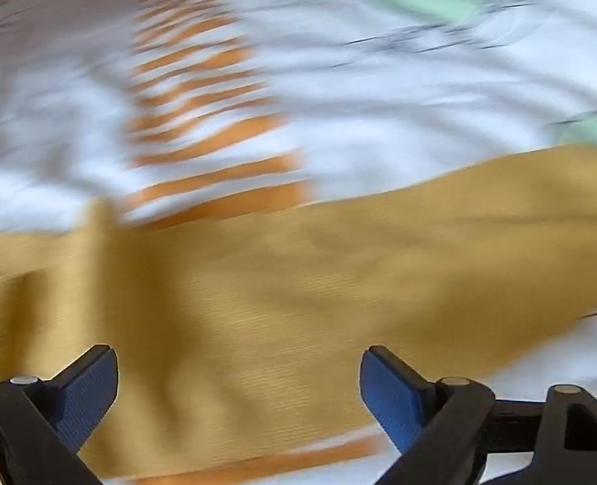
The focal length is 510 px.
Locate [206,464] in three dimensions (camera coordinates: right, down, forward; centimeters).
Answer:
(-3.1, 7.9, 16.9)

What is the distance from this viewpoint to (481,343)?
0.601ft

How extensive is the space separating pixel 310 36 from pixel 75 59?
9.59 inches

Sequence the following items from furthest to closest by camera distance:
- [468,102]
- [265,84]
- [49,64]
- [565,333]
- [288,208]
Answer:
[49,64], [265,84], [468,102], [288,208], [565,333]

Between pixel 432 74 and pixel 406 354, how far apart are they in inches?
8.08

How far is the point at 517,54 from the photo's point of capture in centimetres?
32.0

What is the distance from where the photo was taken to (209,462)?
6.66 inches

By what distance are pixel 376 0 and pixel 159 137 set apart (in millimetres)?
228

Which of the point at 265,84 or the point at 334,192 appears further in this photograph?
the point at 265,84

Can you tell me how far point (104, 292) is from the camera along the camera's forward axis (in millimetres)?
208

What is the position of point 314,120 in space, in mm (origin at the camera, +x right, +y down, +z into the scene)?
(11, -73, 303)

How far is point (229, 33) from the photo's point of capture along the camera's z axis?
1.346 feet

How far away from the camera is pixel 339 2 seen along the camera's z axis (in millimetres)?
414

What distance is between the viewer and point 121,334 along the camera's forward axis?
0.196m

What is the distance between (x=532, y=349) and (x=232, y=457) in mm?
117

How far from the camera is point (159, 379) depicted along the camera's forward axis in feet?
0.618

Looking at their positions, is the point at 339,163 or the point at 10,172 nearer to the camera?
the point at 339,163

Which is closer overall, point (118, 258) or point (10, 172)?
point (118, 258)

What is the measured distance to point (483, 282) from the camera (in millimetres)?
202

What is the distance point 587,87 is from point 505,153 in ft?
0.334

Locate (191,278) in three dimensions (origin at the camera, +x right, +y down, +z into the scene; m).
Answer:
(-0.048, 0.016, 0.228)

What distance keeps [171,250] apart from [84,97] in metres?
0.224

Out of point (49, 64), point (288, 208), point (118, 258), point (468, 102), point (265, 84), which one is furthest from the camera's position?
point (49, 64)
